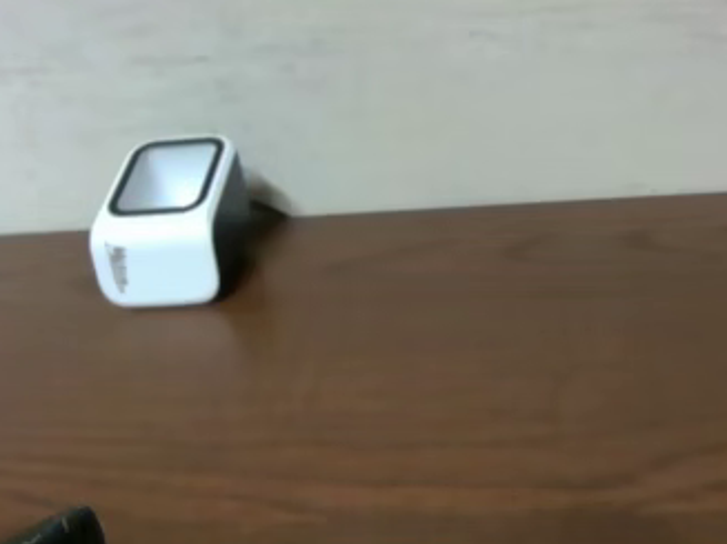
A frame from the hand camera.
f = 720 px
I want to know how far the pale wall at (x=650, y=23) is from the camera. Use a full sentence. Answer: From the lens, the pale wall at (x=650, y=23) is about 0.520m away.
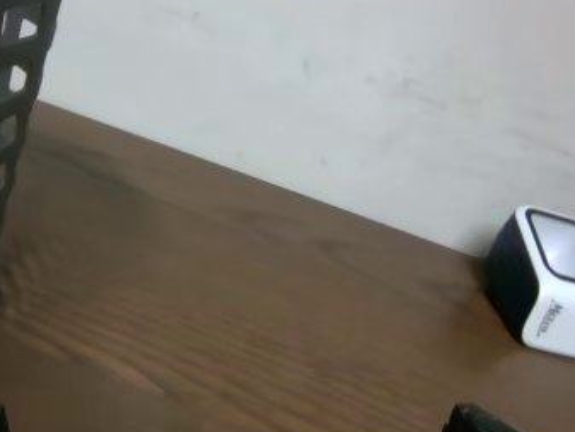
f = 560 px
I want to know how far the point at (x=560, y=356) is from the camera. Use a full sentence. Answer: From the lens, the point at (x=560, y=356) is about 0.524m away.
